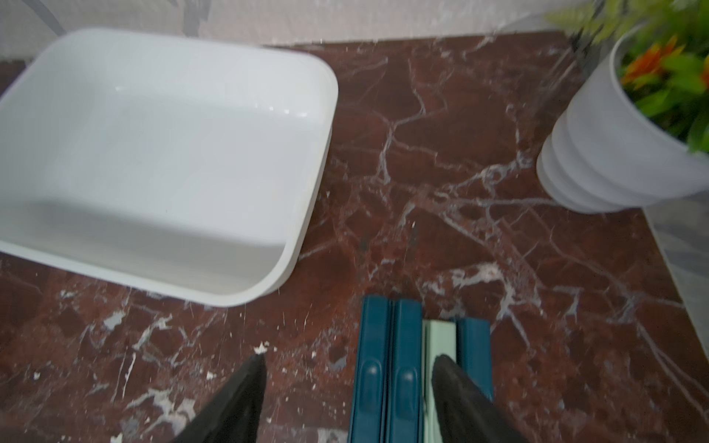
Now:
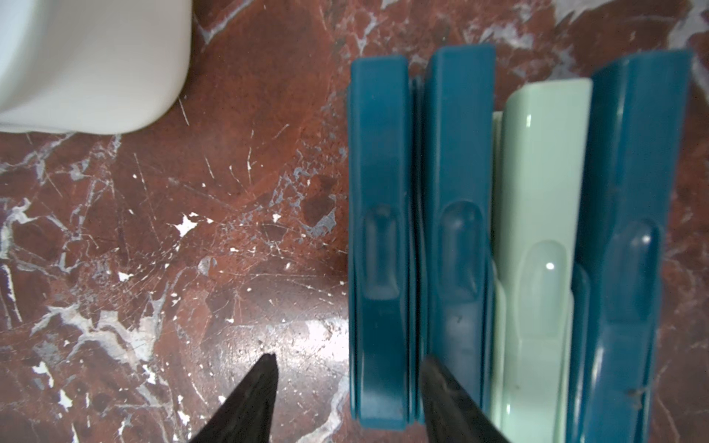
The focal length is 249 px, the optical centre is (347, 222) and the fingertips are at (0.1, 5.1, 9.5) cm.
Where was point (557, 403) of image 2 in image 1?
out of view
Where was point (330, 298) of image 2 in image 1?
[335, 414]
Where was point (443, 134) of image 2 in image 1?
[401, 334]
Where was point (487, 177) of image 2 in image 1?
[420, 357]
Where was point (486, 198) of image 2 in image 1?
[419, 367]
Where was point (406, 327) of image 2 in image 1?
[378, 436]
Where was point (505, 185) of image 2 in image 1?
[427, 362]
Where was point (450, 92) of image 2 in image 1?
[403, 318]
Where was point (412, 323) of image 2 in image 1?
[381, 434]
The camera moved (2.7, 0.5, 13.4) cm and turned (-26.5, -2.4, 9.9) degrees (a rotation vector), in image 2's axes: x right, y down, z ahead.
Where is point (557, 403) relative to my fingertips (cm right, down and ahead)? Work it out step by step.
Match in image 1: out of view, so can't triangulate
Depth ≈ 9.4 cm
Right of the camera ≈ 8.0 cm
Down from the camera ≈ 6.4 cm
Offset = (right, down, depth) − fingertips = (8.0, 6.4, 9.4) − (0.1, 5.1, 9.5) = (7.9, 1.3, -0.1) cm
Is that point where the fingertips would close? no
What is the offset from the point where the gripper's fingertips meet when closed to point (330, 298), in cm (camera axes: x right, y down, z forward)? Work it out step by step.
Match in image 1: (335, 414)
Lens distortion: small
Without the rotation = (335, 414) rotated by (26.5, 2.4, -9.9) degrees = (365, 270)
Parallax in x = 365 − 330 = 35 px
Pixels from centre = 365 − 347 = 18 px
Depth = (focal length × move right − pixels from centre × move ahead) / parallax = (249 × 2.7 − 18 × 13.4) / 35 = (672.3 − 241.2) / 35 = 431.1 / 35 = 12.3 cm
Right of the camera ≈ -0.8 cm
Down from the camera ≈ 3.5 cm
Offset = (right, down, depth) − fingertips = (-0.8, 3.5, 12.3) − (0.1, 5.1, 9.5) = (-0.9, -1.6, 2.8) cm
Is that point where the fingertips would close? no
